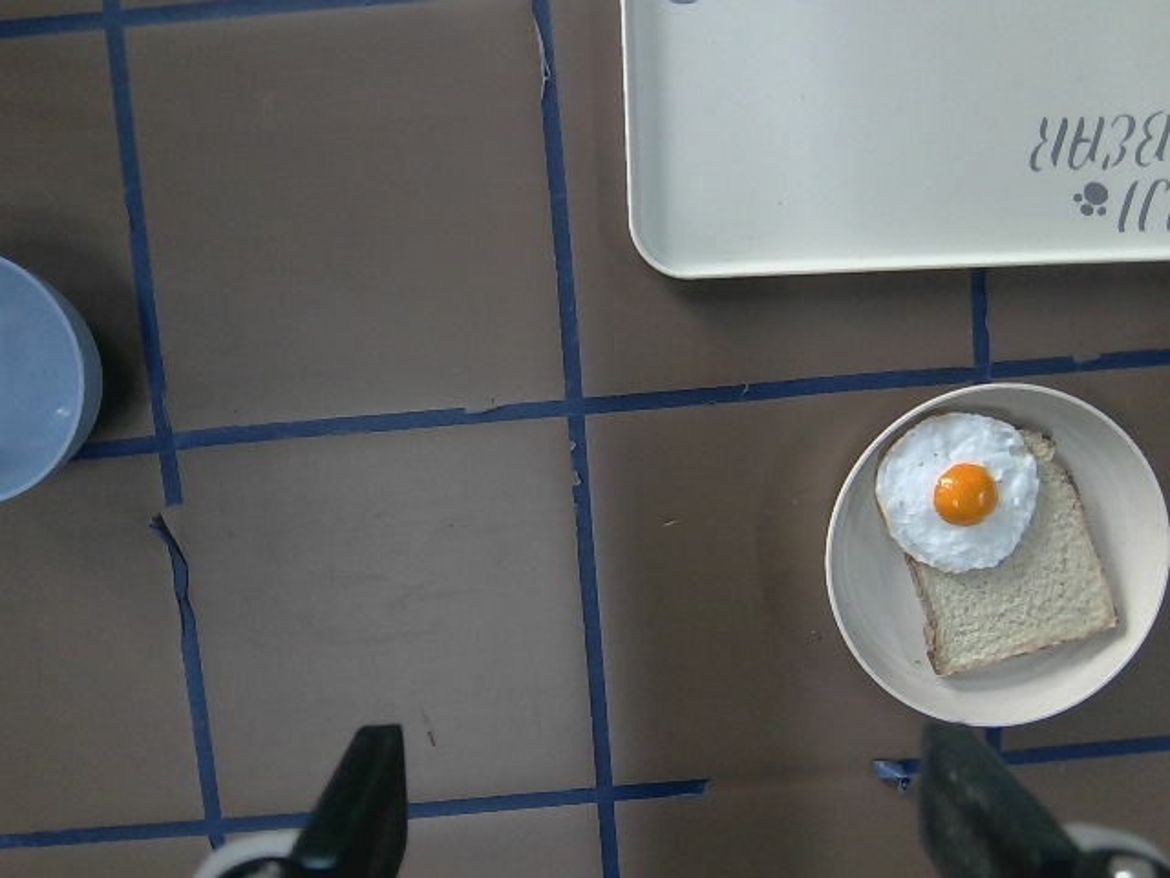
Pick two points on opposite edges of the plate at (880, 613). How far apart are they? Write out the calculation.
Physical span ≈ 19.8 cm
Edge pixels: (998, 385), (998, 725)
Span in the image = 725 - 385 = 340 px
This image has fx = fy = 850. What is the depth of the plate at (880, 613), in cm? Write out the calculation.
Distance from the camera = focal length × physical span / span in the image = 850 × 19.8 / 340 = 49.5 cm
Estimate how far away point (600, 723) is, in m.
0.515
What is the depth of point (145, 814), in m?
0.516
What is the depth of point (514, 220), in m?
0.486
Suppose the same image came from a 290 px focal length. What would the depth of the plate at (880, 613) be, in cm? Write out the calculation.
Distance from the camera = focal length × physical span / span in the image = 290 × 19.8 / 340 = 16.9 cm
